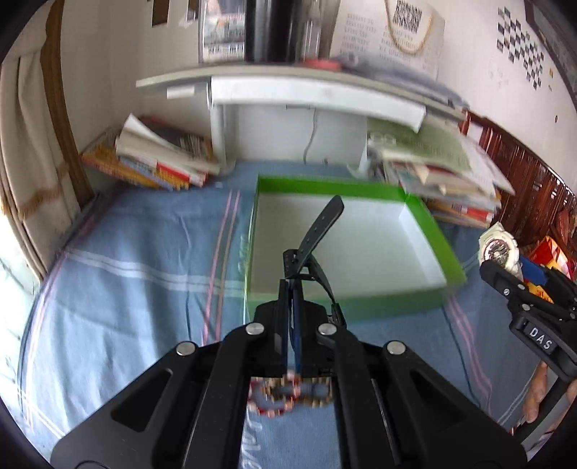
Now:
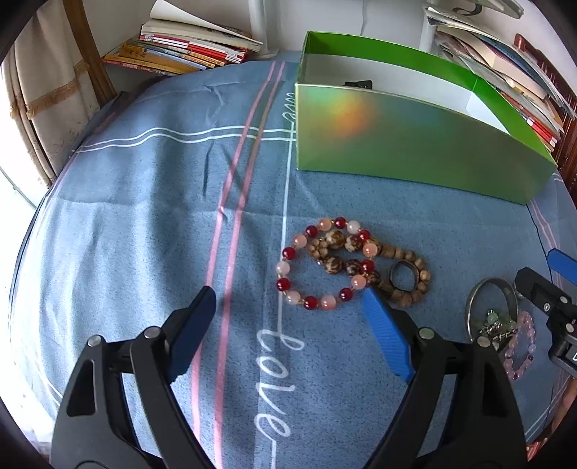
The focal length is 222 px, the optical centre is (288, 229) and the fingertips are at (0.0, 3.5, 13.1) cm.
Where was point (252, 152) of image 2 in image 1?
[218, 307]
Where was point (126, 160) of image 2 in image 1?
[118, 289]
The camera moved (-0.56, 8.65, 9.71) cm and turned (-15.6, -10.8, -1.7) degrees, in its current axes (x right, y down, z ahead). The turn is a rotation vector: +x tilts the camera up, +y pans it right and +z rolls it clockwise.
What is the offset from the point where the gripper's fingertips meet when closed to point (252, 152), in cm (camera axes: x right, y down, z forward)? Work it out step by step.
Same point in image 1: (218, 307)
Lens distortion: too large to triangulate
Depth by eye: about 18.2 cm
Right of the camera: about -3.1 cm
Down from the camera: about -6.6 cm
From the fingertips = (right, down, depth) - fingertips = (-3.1, -6.6, 18.2) - (0.0, 3.5, 13.1) = (-3.1, -10.1, 5.1) cm
Between the fingers? no
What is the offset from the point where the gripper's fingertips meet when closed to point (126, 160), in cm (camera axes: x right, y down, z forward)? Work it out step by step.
Same point in image 1: (118, 289)
Lens distortion: too large to triangulate
Depth by eye: about 19.8 cm
Right of the camera: about -18.8 cm
Down from the camera: about -8.0 cm
From the fingertips = (right, down, depth) - fingertips = (-18.8, -8.0, 19.8) - (0.0, 3.5, 13.1) = (-18.8, -11.5, 6.7) cm
Between the fingers? no
